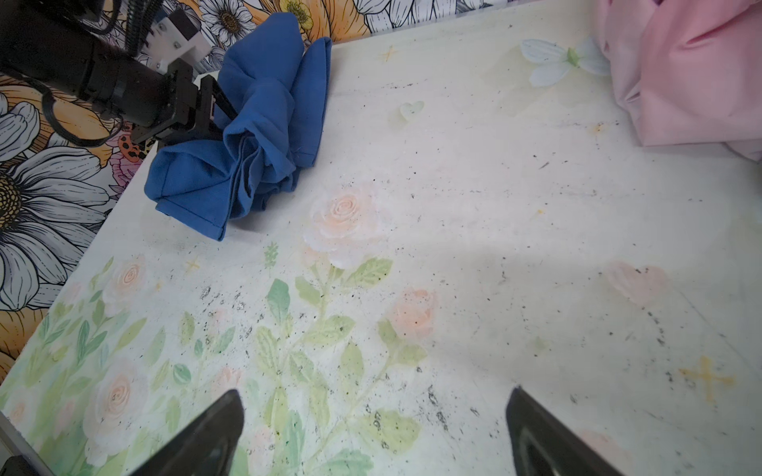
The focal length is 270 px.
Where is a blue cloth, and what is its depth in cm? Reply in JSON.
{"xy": [212, 181], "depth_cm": 33.2}
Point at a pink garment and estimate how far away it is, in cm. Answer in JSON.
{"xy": [681, 50], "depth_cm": 17.3}
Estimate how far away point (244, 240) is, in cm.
37.2
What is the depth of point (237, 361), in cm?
30.2
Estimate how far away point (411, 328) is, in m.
0.251
